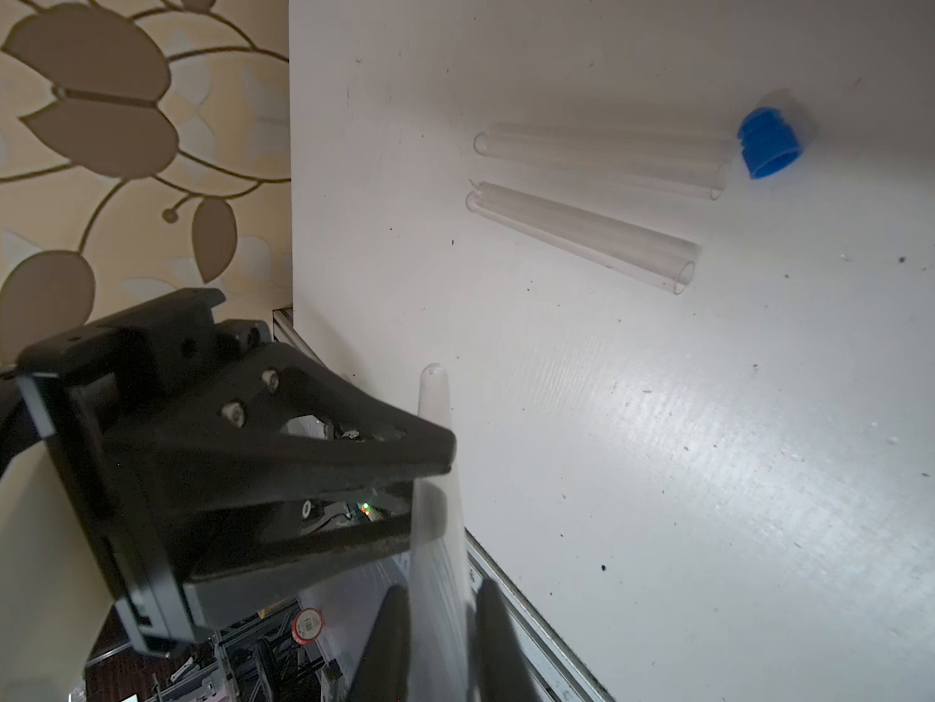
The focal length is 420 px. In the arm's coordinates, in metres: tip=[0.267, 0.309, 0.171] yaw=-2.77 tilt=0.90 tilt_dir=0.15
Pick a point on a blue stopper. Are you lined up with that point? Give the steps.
Blue stopper: at (767, 134)
Spot straight below the gripper: (710, 421)
Error right in the picture ≈ 0.003 m
Error up in the picture ≈ 0.109 m
Picture right, in the arm's axes = (cos(yaw), sin(yaw)) = (cos(-2.77), sin(-2.77)) = (-0.932, -0.363)
Picture up, in the arm's axes = (-sin(yaw), cos(yaw)) = (0.363, -0.932)
Move = error right × picture right + error up × picture up = 0.003 × (-0.932, -0.363) + 0.109 × (0.363, -0.932) = (0.037, -0.103) m
Target = tip + move = (0.267, 0.309) + (0.037, -0.103) = (0.304, 0.206) m
Length of the move = √(0.037² + (-0.103)²) = 0.109 m
Lined up (within 0.02 m)? 0.109 ≥ 0.02, so no
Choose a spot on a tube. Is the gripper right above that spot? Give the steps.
Tube: at (657, 257)
Spot straight below the gripper: (710, 421)
Error right in the picture ≈ -0.034 m
Error up in the picture ≈ 0.067 m
Picture right, in the arm's axes = (cos(yaw), sin(yaw)) = (cos(-2.77), sin(-2.77)) = (-0.932, -0.363)
Picture up, in the arm's axes = (-sin(yaw), cos(yaw)) = (0.363, -0.932)
Move = error right × picture right + error up × picture up = -0.034 × (-0.932, -0.363) + 0.067 × (0.363, -0.932) = (0.056, -0.050) m
Target = tip + move = (0.267, 0.309) + (0.056, -0.050) = (0.323, 0.259) m
Length of the move = √(0.056² + (-0.050)²) = 0.075 m
Lined up (within 0.02 m)? 0.075 ≥ 0.02, so no
